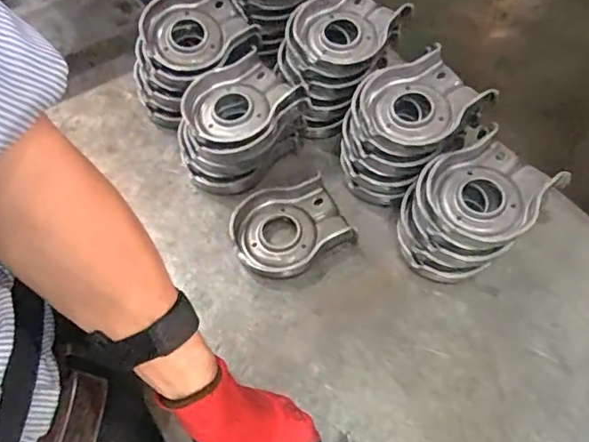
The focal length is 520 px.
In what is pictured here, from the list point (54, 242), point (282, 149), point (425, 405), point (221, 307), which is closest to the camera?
point (54, 242)

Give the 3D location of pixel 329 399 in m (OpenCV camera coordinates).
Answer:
(0.032, 0.165, 0.478)

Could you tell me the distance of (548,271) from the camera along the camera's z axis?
54.7 centimetres

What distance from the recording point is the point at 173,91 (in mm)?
602

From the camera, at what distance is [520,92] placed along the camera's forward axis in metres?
1.91

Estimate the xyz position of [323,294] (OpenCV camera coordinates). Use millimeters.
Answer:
(30, 76, 532)

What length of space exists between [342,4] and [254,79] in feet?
0.47

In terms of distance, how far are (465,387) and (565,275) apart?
0.17 metres

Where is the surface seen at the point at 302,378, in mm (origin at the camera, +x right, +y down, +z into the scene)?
(8, 148, 487)

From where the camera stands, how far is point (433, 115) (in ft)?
1.74

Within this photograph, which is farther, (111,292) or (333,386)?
(333,386)

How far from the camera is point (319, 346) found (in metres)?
0.50

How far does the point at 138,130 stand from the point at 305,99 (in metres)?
0.23

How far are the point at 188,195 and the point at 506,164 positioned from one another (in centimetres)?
34.7

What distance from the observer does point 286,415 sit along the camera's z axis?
386 mm

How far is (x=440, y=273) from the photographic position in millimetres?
522

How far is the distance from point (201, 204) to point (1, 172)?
0.32 meters

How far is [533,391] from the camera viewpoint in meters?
0.48

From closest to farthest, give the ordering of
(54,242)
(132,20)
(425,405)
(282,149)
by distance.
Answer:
(54,242)
(425,405)
(282,149)
(132,20)

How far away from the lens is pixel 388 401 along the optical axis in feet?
1.56

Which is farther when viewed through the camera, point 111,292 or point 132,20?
point 132,20

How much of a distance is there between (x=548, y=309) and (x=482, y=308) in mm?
68

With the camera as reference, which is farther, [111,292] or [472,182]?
[472,182]
